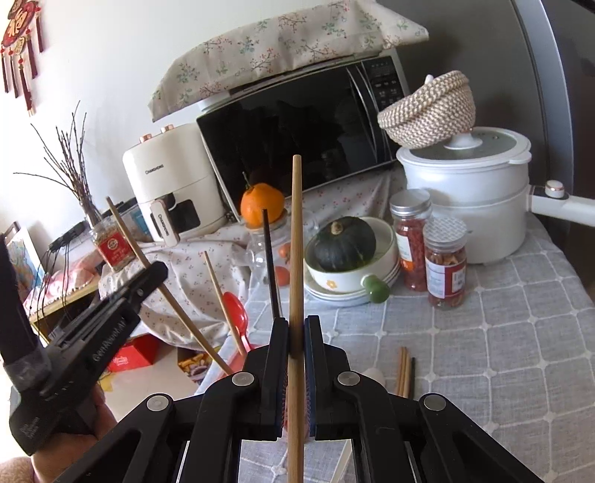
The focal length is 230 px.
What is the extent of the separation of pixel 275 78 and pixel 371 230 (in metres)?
0.363

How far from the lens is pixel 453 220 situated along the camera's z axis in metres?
0.304

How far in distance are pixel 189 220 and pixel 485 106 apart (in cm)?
76.7

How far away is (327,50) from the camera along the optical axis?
1.413ft

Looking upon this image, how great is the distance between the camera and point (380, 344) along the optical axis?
33.5 cm

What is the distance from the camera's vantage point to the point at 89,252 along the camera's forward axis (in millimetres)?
786

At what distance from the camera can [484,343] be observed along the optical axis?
0.265 meters

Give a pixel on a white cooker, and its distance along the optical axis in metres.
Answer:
(468, 207), 0.321 metres

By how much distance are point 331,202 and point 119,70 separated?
0.842 meters

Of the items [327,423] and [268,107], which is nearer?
[327,423]

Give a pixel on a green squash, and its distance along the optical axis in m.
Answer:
(343, 243), 0.392 m

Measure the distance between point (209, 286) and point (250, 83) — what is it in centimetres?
48.3

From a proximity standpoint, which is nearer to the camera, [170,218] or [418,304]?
[418,304]

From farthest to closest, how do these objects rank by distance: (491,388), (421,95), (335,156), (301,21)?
(335,156), (301,21), (421,95), (491,388)

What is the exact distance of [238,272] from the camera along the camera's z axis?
637mm

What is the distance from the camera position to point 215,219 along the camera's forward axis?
66.8 centimetres

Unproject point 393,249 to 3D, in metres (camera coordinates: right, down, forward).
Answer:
(0.140, -0.001, 0.386)

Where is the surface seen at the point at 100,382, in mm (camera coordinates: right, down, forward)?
(-836, 561, 820)

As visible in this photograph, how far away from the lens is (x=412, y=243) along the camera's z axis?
13.66 inches
